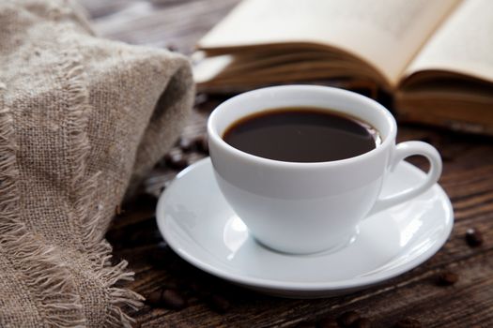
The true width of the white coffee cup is 8.0 centimetres.
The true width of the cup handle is 2.4 centimetres.
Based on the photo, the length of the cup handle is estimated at 4.8 centimetres.
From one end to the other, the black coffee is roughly 7.7 centimetres.
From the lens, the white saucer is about 51.0 centimetres away.
